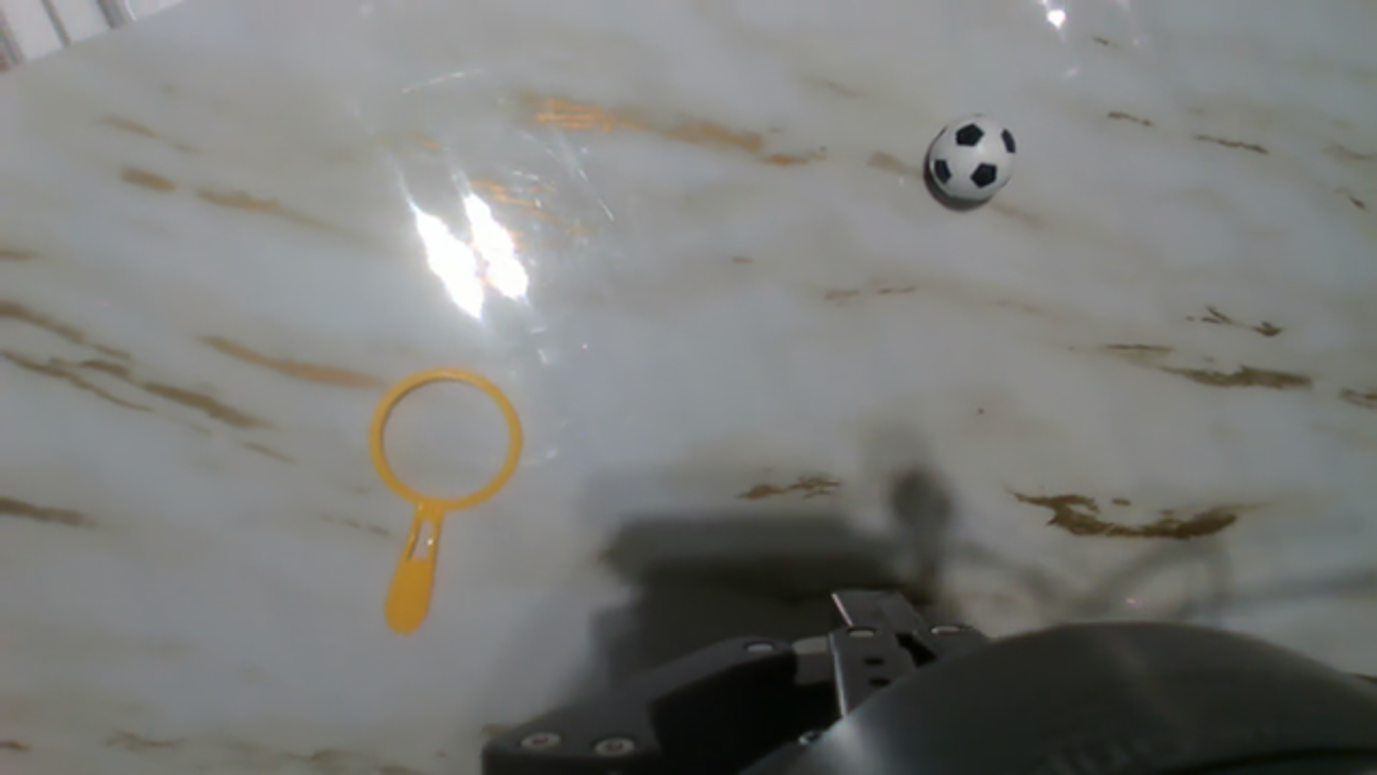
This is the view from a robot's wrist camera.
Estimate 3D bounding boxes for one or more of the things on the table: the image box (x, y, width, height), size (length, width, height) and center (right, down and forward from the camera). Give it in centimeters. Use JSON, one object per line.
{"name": "small soccer ball", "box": [927, 114, 89, 88], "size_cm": [3.2, 3.2, 3.2], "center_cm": [11.9, -9.7, 41.7]}

